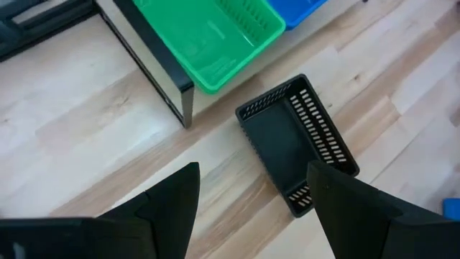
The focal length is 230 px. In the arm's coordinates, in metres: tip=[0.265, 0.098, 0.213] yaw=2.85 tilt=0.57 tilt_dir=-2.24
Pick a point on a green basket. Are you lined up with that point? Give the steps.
Green basket: pixel (216, 32)
Going straight down, the gripper lands at: (203, 173)
Gap right in the picture ≈ 0.006 m
Gap up in the picture ≈ 0.173 m
Picture right, in the arm's axes = (cos(yaw), sin(yaw)) = (cos(2.85), sin(2.85)) = (-0.958, 0.287)
Picture up, in the arm's axes = (-sin(yaw), cos(yaw)) = (-0.287, -0.958)
Move = gap right × picture right + gap up × picture up = 0.006 × (-0.958, 0.287) + 0.173 × (-0.287, -0.958) = (-0.055, -0.164) m
Goal = tip + move = (0.265, 0.098) + (-0.055, -0.164) = (0.210, -0.066) m
Length of the move = √((-0.055)² + (-0.164)²) = 0.173 m
Lined up (within 0.02 m)? 0.173 ≥ 0.02, so no
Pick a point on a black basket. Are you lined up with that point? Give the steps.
Black basket: pixel (295, 137)
Going straight down, the gripper lands at: (203, 173)
Gap right in the picture ≈ 0.139 m
Gap up in the picture ≈ 0.054 m
Picture right, in the arm's axes = (cos(yaw), sin(yaw)) = (cos(2.85), sin(2.85)) = (-0.958, 0.287)
Picture up, in the arm's axes = (-sin(yaw), cos(yaw)) = (-0.287, -0.958)
Move = gap right × picture right + gap up × picture up = 0.139 × (-0.958, 0.287) + 0.054 × (-0.287, -0.958) = (-0.149, -0.012) m
Goal = tip + move = (0.265, 0.098) + (-0.149, -0.012) = (0.116, 0.086) m
Length of the move = √((-0.149)² + (-0.012)²) = 0.149 m
Lined up (within 0.02 m)? 0.149 ≥ 0.02, so no
